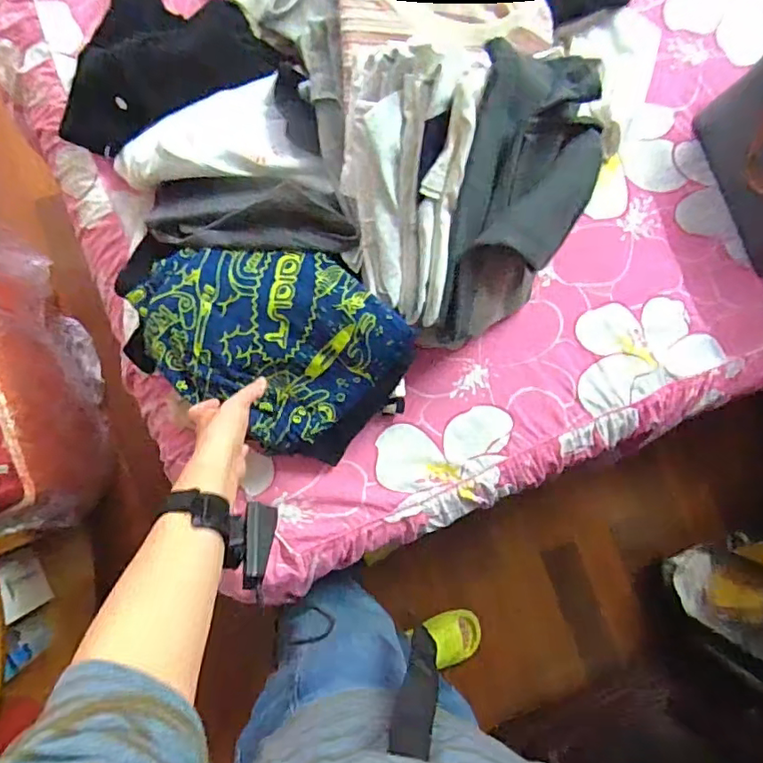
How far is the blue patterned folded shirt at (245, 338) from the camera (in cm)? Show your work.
Edge pixels: (155, 262), (356, 435)
True size: about 30.5 cm
Size in the image = sqrt((356 - 155)^2 + (435 - 262)^2) = 265 px
Focal length: about 560 px
Distance from the camera = focal length * true size / size in the image = 560 * 30.5 / 265 = 64.5 cm
